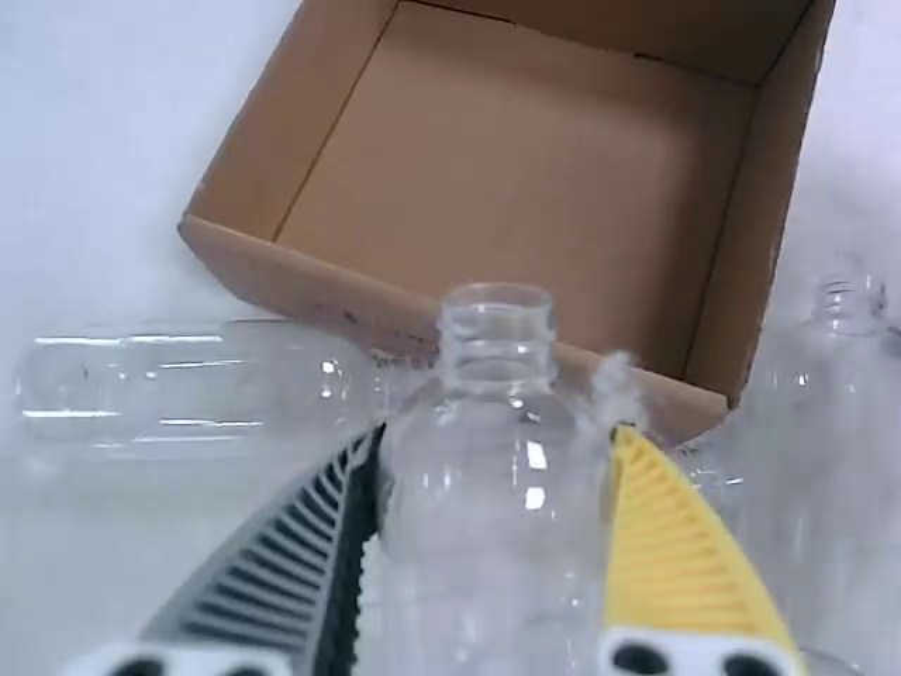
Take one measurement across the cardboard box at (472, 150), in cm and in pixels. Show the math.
Actual size ≈ 16.2 cm
Edges: (250, 94), (782, 229)
Size in pixels = √((782 - 250)² + (229 - 94)²) = 549 px
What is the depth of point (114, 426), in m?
0.211
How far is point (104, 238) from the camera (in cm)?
23.4
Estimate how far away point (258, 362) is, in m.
0.214
